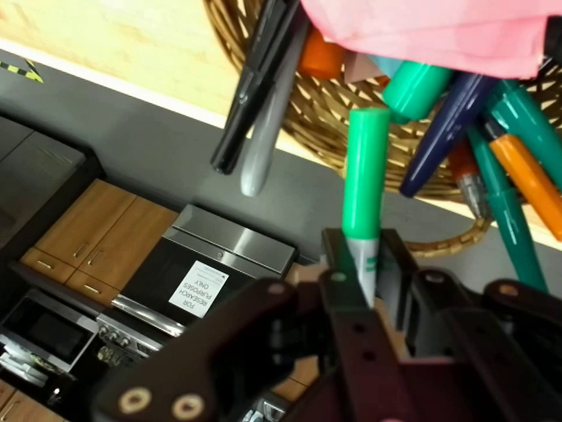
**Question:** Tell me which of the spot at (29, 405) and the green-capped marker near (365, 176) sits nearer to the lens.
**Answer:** The green-capped marker near (365, 176) is closer.

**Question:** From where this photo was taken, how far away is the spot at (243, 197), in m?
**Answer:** 2.353 meters.

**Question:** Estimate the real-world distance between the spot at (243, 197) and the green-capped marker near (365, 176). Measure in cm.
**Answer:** Estimated: 222.2 centimeters.

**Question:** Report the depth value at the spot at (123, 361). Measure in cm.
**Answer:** About 258.7 centimeters from the camera.

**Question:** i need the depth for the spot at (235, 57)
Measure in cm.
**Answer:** I'd say 17.9 centimeters.

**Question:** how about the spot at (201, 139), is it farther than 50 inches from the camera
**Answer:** yes

